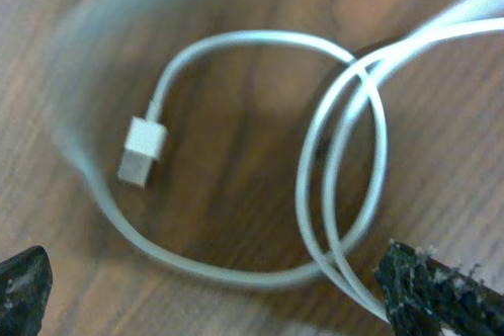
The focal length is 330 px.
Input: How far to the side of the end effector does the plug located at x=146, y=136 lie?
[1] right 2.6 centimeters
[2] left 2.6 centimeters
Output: 2
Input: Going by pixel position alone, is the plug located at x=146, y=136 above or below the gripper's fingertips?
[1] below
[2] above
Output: 2
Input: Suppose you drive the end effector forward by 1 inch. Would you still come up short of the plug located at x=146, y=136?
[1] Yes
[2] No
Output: 1
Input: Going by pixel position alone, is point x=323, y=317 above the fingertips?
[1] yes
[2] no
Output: 2
